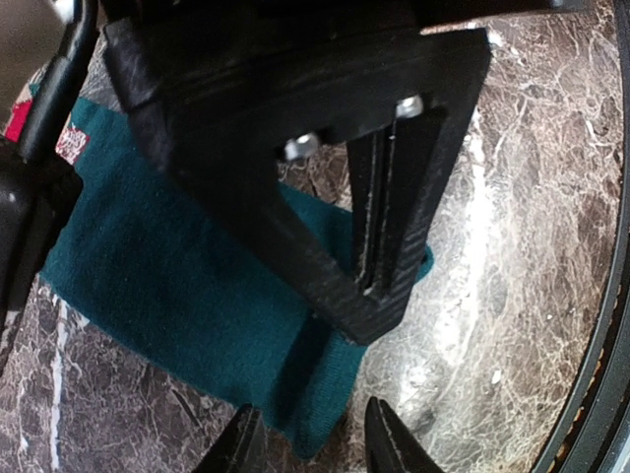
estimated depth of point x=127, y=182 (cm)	13
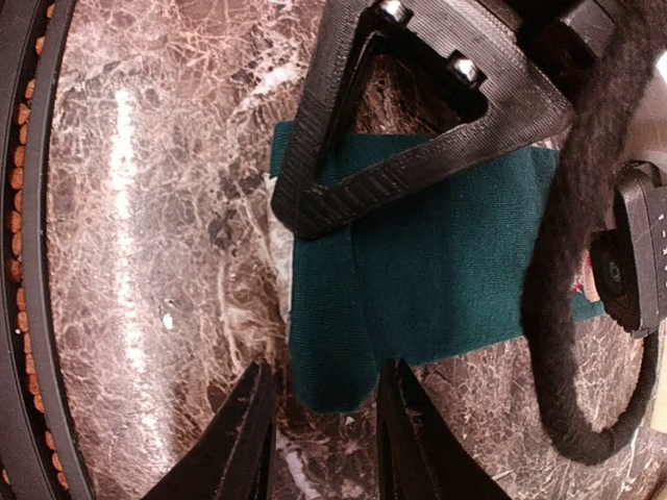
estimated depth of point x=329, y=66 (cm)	8
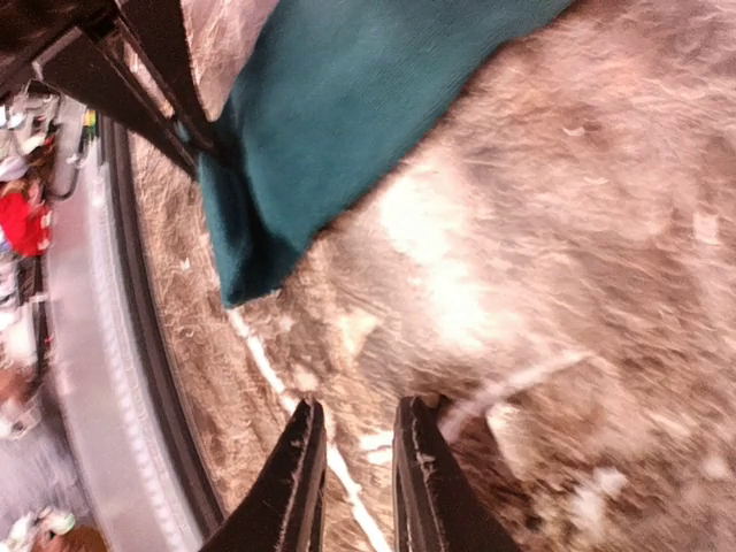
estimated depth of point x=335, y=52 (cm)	11
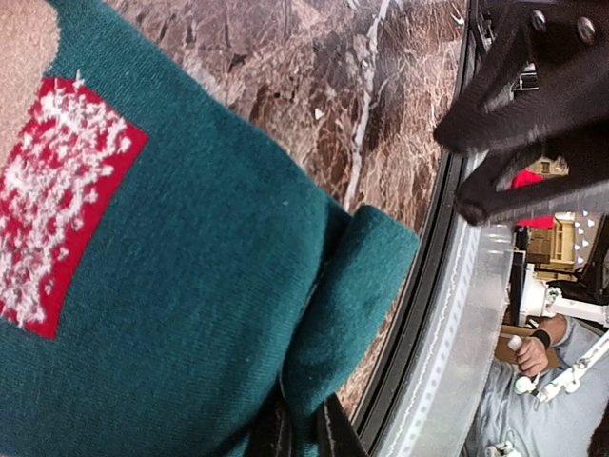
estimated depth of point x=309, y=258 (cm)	8
